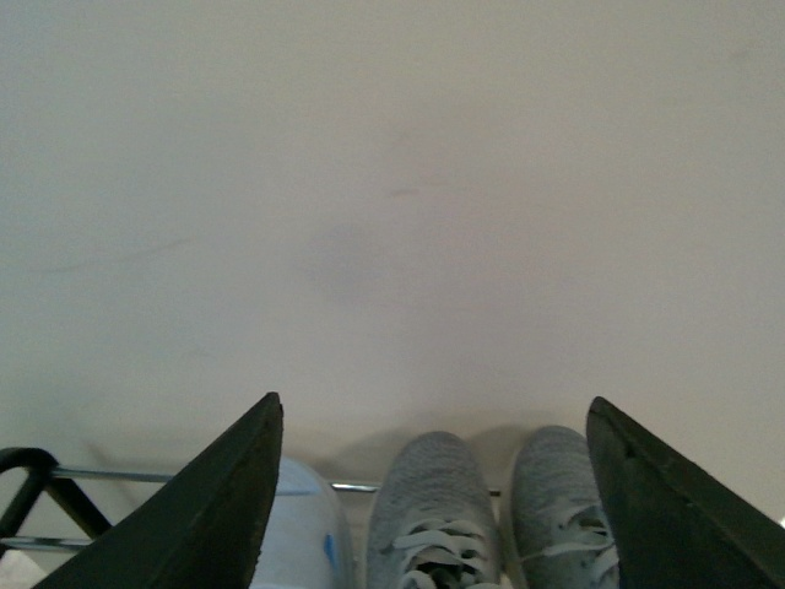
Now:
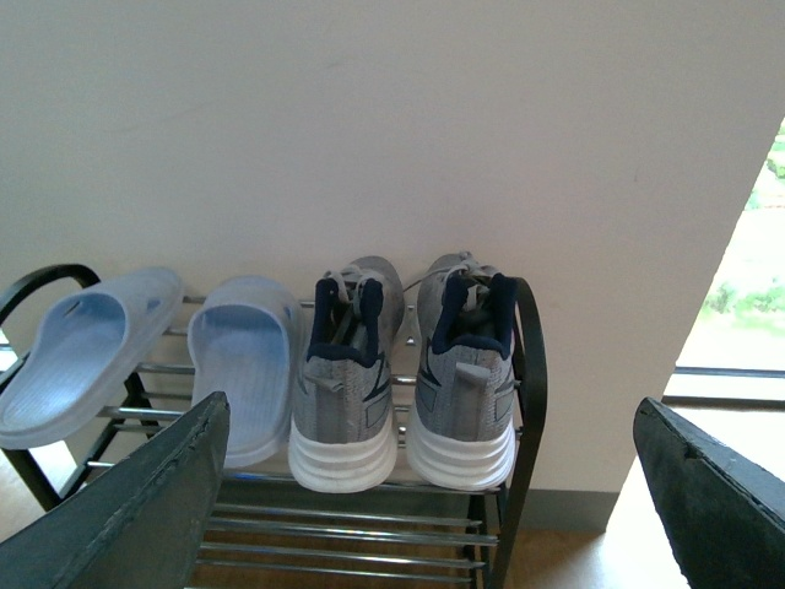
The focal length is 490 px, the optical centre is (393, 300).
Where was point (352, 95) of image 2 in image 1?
[289, 219]
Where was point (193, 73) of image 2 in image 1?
[24, 185]
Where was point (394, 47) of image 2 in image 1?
[353, 154]
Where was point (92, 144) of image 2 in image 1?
out of view
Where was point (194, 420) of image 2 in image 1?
on the gripper
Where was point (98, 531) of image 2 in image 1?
on the gripper
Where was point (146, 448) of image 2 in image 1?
on the gripper
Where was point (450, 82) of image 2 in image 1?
[448, 206]
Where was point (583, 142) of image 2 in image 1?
[650, 284]
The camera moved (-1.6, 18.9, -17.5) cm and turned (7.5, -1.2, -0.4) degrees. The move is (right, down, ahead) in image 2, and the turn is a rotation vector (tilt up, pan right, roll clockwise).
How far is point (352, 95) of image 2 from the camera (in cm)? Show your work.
In image 1: (289, 219)
Lens distortion: small
Without the rotation = (289, 219) rotated by (-7.5, 1.2, 0.4) degrees = (301, 283)
Parallax in y = 283 - 95 = 188 px
Pixels from centre = 283 - 300 = -17 px
Depth = (focal length * move down - pixels from centre * move ahead) / parallax = (490 * 18.9 - (-17) * (-17.5)) / 188 = (9261 - 297.5) / 188 = 8963.5 / 188 = 47.7 cm
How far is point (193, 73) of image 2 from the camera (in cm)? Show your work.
In image 1: (24, 185)
Lens distortion: small
Without the rotation = (24, 185) rotated by (-7.5, 1.2, 0.4) degrees = (48, 250)
Parallax in y = 250 - 73 = 177 px
Pixels from centre = 250 - 300 = -50 px
Depth = (focal length * move down - pixels from centre * move ahead) / parallax = (490 * 18.9 - (-50) * (-17.5)) / 177 = (9261 - 875) / 177 = 8386 / 177 = 47.4 cm
